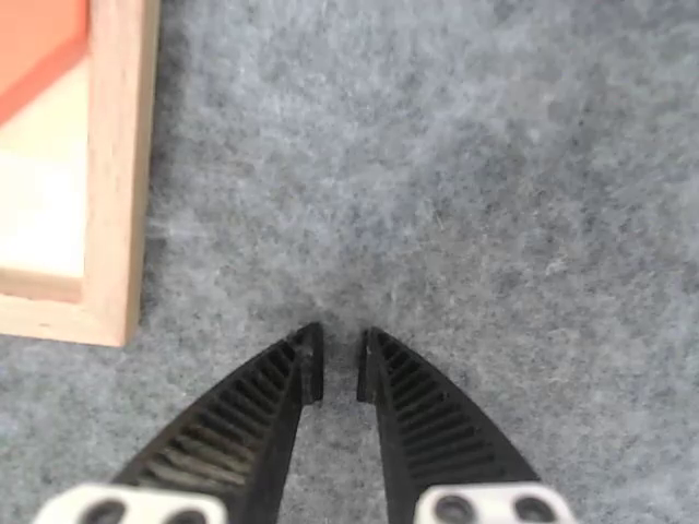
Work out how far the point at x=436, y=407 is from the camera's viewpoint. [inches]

3.7

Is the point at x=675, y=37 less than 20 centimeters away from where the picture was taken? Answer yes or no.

yes

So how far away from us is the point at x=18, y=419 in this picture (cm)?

12.0

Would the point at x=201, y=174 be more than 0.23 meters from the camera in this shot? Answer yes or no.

no

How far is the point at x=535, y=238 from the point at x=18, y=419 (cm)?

13.1

